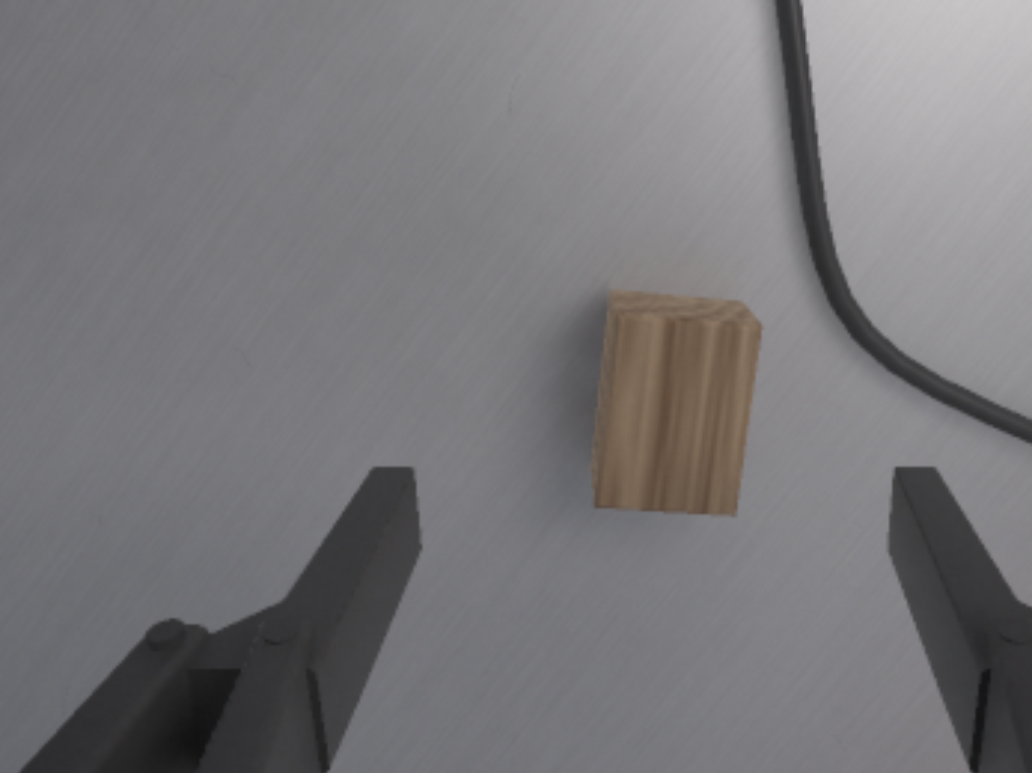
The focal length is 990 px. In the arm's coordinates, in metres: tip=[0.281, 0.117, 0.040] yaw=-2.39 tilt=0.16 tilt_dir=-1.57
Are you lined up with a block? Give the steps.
Block: at (673, 402)
Spot straight below the gripper: (638, 437)
Error right in the picture ~ 0.008 m
Error up in the picture ~ 0.007 m
Picture right, in the arm's axes = (cos(yaw), sin(yaw)) = (cos(-2.39), sin(-2.39)) = (-0.731, -0.683)
Picture up, in the arm's axes = (-sin(yaw), cos(yaw)) = (0.683, -0.731)
Move = error right * picture right + error up * picture up = 0.008 * (-0.731, -0.683) + 0.007 * (0.683, -0.731) = (-0.001, -0.011) m
New position = tip + move = (0.281, 0.117) + (-0.001, -0.011) = (0.280, 0.106) m
Distance to move = sqrt((-0.001)**2 + (-0.011)**2) = 0.011 m
Lined up (within 0.02 m)? 0.011 < 0.02, so yes
